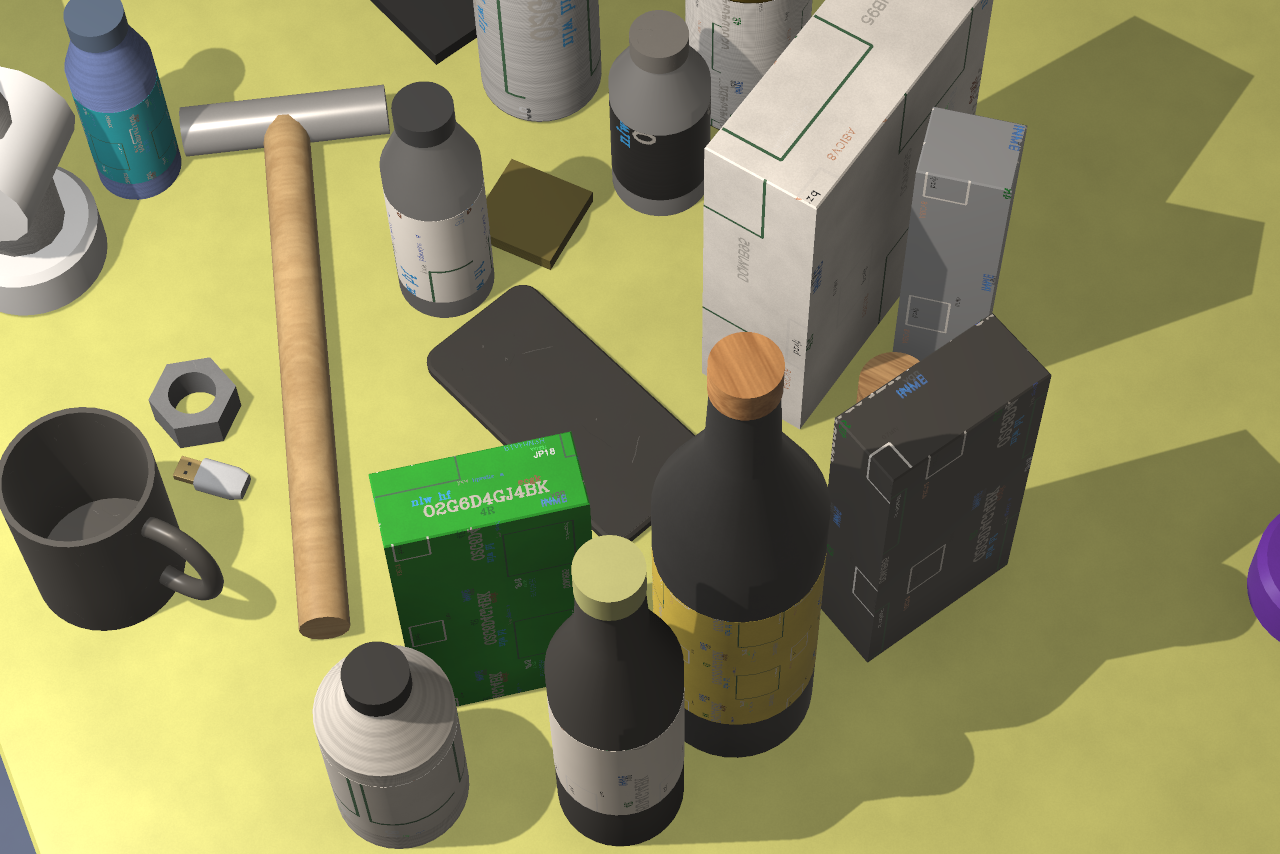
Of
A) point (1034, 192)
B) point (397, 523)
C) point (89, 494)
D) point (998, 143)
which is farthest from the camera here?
point (1034, 192)

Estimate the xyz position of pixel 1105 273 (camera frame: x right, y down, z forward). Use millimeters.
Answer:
(244, -81, 1411)

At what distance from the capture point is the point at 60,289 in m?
1.393

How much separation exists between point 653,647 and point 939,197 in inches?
10.44

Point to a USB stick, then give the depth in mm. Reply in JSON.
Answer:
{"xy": [213, 477], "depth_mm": 1347}

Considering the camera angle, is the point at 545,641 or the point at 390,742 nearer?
the point at 390,742

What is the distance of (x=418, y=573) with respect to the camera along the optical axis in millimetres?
1166

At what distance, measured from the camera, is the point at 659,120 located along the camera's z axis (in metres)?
1.358

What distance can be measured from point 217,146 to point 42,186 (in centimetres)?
13.2

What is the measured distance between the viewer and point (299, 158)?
1.426 metres

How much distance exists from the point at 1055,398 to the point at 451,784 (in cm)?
37.7

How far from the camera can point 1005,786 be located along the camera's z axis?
4.168ft

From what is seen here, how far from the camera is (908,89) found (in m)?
1.225

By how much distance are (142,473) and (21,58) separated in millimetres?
306

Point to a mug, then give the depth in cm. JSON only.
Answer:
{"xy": [87, 497], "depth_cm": 134.3}

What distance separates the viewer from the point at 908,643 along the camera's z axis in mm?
1308

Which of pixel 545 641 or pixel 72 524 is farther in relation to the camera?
pixel 72 524

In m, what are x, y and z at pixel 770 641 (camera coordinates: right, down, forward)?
(0.057, 0.093, 1.171)

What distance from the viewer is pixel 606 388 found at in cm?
137.1
